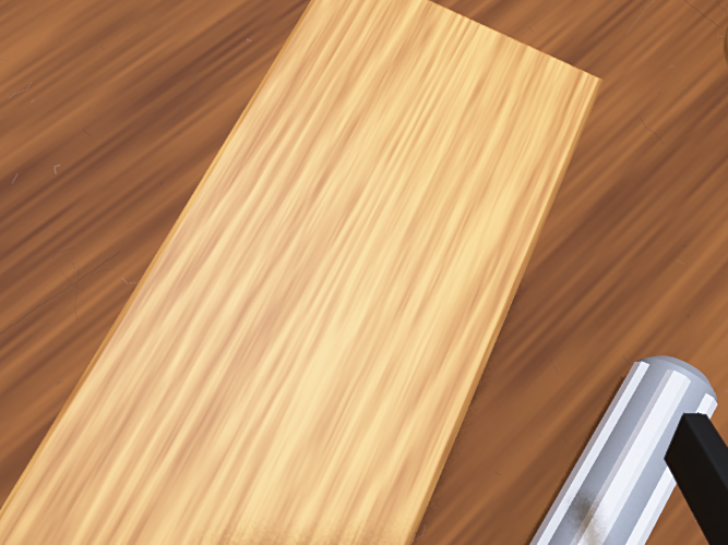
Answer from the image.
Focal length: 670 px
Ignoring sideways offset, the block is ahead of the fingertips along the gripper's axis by 1.0 cm.
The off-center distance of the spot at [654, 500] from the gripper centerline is 7.5 cm to the right.
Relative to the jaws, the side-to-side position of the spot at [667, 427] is 8.0 cm to the right.
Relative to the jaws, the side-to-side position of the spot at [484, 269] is 2.6 cm to the right.
